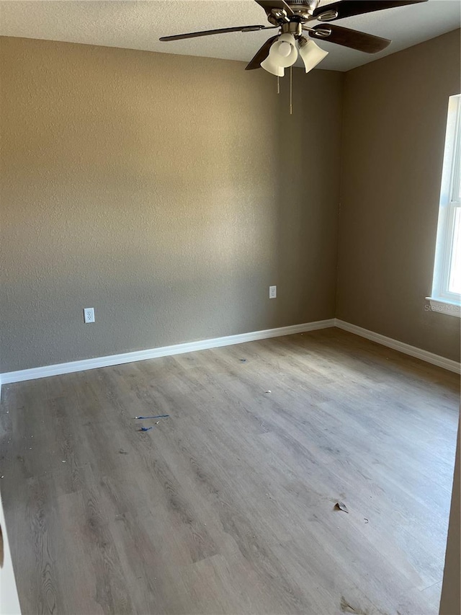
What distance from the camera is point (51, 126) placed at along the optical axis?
3189mm

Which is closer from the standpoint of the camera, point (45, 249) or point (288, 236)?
point (45, 249)

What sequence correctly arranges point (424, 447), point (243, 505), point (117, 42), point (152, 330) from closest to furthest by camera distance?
point (243, 505), point (424, 447), point (117, 42), point (152, 330)

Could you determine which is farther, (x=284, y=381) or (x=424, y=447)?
(x=284, y=381)

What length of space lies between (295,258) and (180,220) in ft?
4.10

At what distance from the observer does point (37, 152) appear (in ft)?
10.4

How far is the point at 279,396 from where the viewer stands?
3.06 m

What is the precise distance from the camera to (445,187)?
3352 millimetres

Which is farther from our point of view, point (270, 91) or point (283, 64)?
point (270, 91)

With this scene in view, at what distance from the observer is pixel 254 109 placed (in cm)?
386

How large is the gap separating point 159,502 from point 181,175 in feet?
8.53

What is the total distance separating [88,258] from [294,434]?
6.83 feet

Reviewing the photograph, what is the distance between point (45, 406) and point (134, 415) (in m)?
0.64

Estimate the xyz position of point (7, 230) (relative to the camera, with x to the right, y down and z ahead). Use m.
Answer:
(-1.61, -0.56, 3.18)

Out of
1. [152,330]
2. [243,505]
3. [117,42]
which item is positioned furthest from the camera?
[152,330]

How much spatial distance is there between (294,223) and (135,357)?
1959 millimetres

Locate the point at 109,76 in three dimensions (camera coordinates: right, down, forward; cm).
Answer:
(-91, -173, 329)

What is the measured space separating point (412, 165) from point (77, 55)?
269 cm

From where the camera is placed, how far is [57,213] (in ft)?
10.8

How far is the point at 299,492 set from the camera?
6.74 ft

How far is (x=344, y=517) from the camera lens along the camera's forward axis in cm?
190

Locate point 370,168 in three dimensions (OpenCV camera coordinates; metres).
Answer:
(1.27, -1.26, 3.99)

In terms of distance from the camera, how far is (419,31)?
308 centimetres
